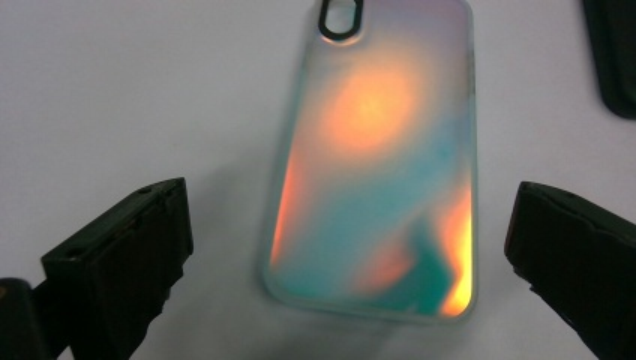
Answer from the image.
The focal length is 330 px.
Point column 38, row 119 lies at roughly 15 centimeters from the camera.
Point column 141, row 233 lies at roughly 7 centimeters from the camera.
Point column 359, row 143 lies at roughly 14 centimeters from the camera.
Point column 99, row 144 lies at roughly 14 centimeters from the camera.
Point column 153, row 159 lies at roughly 14 centimeters from the camera.
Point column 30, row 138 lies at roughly 14 centimeters from the camera.
